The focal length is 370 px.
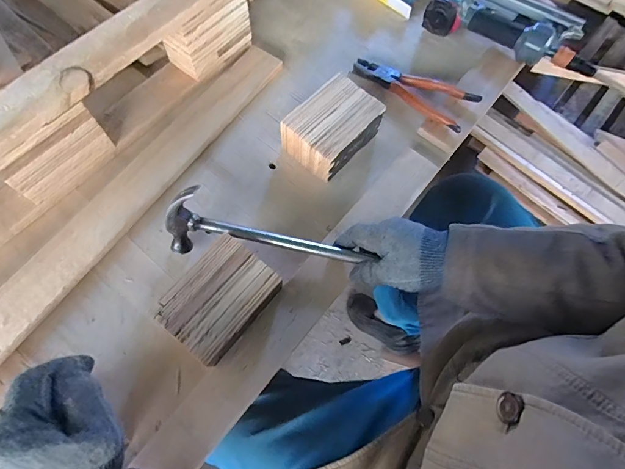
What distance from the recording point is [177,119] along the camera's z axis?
541 mm

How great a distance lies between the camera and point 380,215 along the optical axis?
1.634ft

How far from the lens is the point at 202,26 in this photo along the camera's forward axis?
49.9 cm

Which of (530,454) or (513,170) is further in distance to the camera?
(513,170)

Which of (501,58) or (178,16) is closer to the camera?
(178,16)

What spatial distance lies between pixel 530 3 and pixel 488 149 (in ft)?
1.625

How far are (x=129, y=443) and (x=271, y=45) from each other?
0.580m

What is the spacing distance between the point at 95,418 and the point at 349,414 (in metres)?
0.317

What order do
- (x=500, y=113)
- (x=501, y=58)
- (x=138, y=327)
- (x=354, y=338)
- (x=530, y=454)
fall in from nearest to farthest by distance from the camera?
1. (x=530, y=454)
2. (x=138, y=327)
3. (x=501, y=58)
4. (x=354, y=338)
5. (x=500, y=113)

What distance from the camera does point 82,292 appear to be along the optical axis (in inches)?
17.71

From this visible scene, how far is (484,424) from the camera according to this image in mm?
272

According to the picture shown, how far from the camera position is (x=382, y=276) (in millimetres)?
413

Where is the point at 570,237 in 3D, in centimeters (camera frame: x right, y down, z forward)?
(25.1, 0.3, 36.2)

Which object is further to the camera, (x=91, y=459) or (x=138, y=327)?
(x=138, y=327)

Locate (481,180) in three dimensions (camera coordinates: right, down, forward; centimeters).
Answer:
(28.3, -9.0, 62.1)

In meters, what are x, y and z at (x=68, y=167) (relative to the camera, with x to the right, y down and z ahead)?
(-0.304, -0.084, 0.464)

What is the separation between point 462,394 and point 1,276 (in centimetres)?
52.4

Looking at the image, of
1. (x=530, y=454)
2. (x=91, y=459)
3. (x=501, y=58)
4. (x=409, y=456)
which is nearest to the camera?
(x=530, y=454)

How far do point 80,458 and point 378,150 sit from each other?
47.5cm

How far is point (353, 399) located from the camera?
499mm

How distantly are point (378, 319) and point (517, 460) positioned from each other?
719mm

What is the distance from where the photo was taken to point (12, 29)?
0.533 metres

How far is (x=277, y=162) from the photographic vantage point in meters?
0.531
